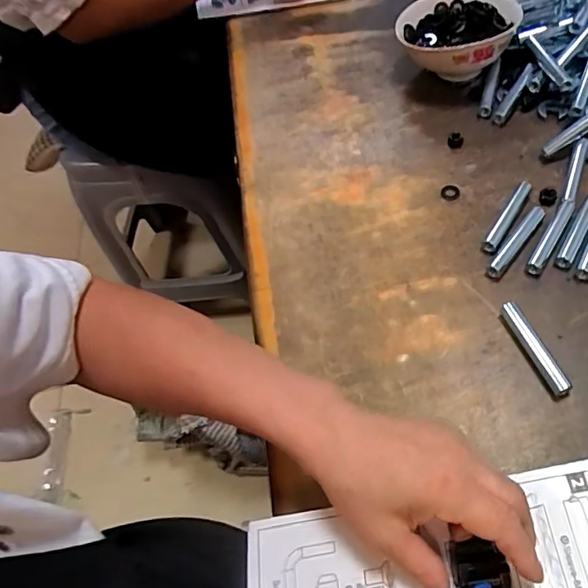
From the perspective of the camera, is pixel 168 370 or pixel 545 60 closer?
pixel 168 370

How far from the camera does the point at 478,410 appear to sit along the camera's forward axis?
0.368 metres

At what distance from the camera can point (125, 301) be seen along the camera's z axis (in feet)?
1.152

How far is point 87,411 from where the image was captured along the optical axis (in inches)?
52.26

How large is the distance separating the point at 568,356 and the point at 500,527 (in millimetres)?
195

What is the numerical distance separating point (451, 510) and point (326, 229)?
31.2 cm

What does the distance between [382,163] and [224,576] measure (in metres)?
0.428

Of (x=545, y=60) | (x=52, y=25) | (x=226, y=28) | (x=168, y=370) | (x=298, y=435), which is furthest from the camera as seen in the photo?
(x=226, y=28)

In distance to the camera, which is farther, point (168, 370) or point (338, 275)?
point (338, 275)

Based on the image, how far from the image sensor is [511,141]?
0.524 metres

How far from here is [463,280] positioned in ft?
1.425

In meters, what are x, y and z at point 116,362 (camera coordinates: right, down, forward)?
(-0.105, 0.044, 0.337)

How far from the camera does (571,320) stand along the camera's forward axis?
0.391m

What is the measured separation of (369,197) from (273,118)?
172 millimetres

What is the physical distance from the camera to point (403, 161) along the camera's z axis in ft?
1.750

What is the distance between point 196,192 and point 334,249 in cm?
60.0

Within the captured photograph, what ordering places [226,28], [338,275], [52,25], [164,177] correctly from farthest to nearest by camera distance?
[164,177], [226,28], [52,25], [338,275]

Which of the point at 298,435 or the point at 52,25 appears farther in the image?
the point at 52,25

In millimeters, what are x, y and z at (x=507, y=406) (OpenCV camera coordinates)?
(172, 91, 363)

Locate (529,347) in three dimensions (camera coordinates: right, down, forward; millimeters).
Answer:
(193, 44, 369)

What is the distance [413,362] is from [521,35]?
44.2cm

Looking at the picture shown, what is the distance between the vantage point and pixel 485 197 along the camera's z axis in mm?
485

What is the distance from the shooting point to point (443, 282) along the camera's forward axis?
43.7 cm
